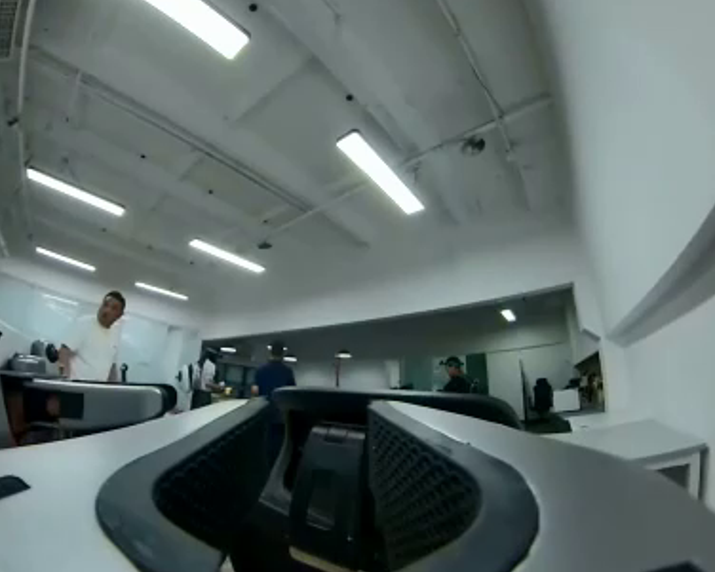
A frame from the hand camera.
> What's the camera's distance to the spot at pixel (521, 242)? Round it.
Roughly 330 centimetres
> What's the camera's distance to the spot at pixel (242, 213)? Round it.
Roughly 414 centimetres
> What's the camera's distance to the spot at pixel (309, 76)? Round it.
Roughly 198 centimetres
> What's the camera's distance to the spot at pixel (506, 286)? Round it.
Roughly 330 centimetres
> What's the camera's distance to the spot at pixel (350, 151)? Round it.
Roughly 207 centimetres
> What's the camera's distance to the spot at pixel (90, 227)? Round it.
Roughly 442 centimetres
